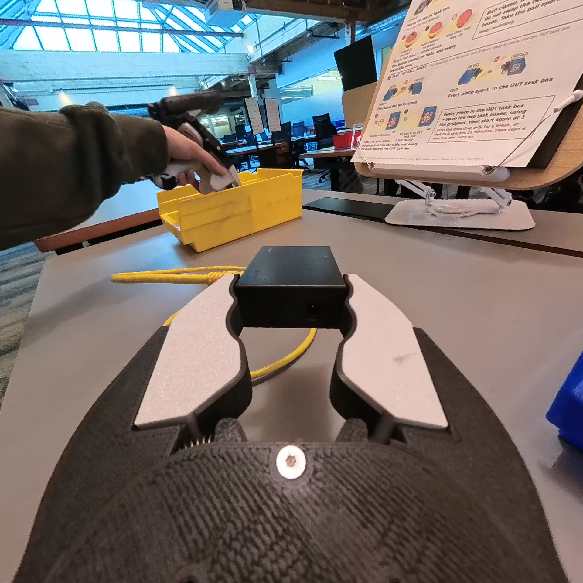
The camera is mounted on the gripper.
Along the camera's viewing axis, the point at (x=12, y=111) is 0.263 metres out.
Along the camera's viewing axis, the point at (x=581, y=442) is 0.137 metres out.
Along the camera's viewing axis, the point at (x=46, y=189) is 0.283 metres out.
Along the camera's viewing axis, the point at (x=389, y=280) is 0.316 metres out.
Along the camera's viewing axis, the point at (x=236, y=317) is 0.102 metres out.
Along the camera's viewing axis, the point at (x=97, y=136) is 0.308 metres out.
